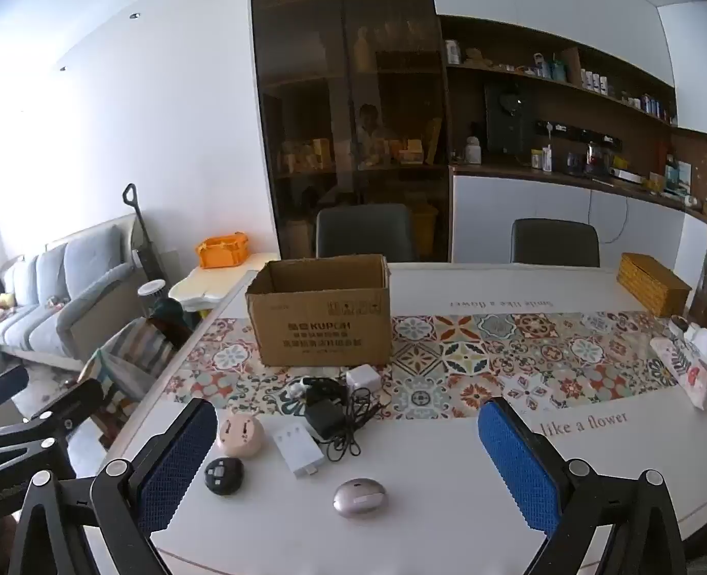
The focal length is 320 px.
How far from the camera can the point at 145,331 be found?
61.6cm

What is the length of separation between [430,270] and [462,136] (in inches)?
40.11

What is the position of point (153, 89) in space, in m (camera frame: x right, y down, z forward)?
(-1.309, -1.354, 1.488)

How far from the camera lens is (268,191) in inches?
55.47

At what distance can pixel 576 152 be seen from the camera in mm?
1264

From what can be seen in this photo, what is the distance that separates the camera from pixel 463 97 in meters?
1.381

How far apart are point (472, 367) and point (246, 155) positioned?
170.4 centimetres

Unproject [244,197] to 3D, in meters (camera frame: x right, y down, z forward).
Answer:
(-0.653, -0.552, 1.782)

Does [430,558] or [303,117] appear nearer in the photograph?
[430,558]

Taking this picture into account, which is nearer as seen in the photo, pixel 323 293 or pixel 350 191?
pixel 323 293

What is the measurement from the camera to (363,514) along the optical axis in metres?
0.281

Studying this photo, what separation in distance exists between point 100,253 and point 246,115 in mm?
1432

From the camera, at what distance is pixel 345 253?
1222 millimetres

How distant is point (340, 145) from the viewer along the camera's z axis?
1.364 metres

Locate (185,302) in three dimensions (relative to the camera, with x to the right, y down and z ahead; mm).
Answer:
(-845, 65, 1435)

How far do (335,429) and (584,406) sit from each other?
0.402m

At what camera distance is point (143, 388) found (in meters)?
0.528

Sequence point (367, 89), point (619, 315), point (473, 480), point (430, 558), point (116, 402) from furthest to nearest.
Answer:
point (367, 89) > point (619, 315) > point (116, 402) > point (473, 480) > point (430, 558)

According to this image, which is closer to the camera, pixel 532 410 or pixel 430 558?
pixel 430 558

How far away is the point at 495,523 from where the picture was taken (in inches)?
10.16

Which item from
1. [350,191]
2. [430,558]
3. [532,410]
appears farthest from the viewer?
[350,191]

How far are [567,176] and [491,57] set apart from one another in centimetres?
73.9

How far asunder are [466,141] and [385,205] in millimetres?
638
